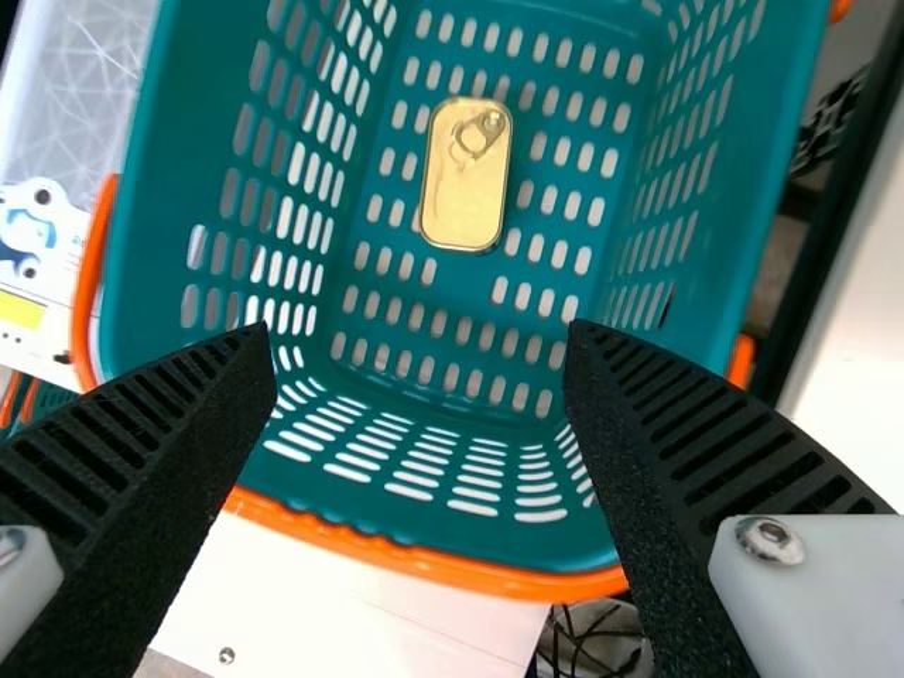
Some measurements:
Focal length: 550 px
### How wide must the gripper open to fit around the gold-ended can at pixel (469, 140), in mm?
About 50 mm.

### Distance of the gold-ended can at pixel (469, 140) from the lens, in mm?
About 334 mm.

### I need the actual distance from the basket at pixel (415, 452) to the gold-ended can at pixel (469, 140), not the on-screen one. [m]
About 0.187 m.

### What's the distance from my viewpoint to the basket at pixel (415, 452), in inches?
About 11.8 in.

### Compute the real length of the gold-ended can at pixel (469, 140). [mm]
About 91 mm.

